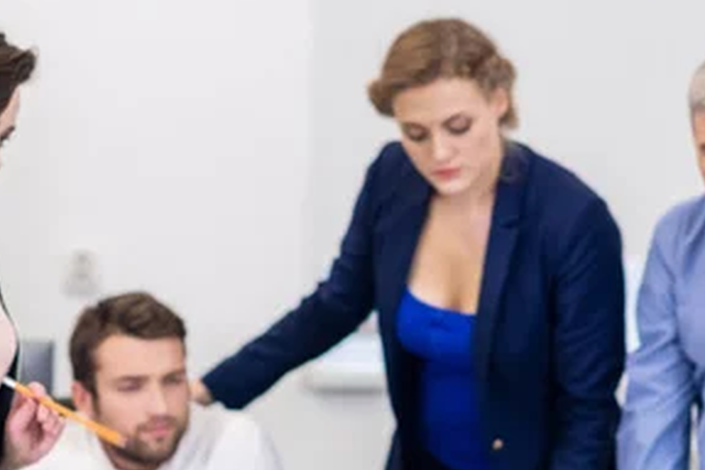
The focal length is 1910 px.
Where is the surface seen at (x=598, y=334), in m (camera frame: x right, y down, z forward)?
(0.40, 0.16, 3.05)

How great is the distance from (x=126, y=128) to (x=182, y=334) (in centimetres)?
219

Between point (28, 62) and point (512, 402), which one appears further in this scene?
point (512, 402)

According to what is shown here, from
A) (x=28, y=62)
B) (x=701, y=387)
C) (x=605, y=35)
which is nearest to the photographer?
(x=28, y=62)

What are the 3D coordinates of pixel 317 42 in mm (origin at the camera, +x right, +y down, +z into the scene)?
(-94, -517, 5196)

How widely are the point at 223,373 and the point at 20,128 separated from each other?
2.30m

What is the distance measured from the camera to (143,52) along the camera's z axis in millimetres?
5464

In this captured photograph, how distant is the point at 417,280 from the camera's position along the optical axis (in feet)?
10.5

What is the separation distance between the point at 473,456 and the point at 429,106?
595 mm

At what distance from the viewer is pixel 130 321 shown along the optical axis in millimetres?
3326

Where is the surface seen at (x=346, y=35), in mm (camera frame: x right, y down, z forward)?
(-15, -533, 5148)

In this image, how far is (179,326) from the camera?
3367mm

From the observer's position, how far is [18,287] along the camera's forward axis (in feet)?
18.2

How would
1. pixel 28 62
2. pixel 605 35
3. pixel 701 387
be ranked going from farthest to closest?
pixel 605 35, pixel 701 387, pixel 28 62

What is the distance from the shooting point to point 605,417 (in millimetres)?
3072

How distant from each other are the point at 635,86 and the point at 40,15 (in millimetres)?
1817

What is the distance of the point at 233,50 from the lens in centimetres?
534

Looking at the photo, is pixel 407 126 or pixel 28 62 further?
pixel 407 126

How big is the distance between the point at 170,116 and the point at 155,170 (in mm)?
156

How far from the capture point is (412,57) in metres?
3.05

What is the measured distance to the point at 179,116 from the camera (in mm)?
5404

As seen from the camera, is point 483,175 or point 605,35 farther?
point 605,35

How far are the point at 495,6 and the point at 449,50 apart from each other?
1971 millimetres
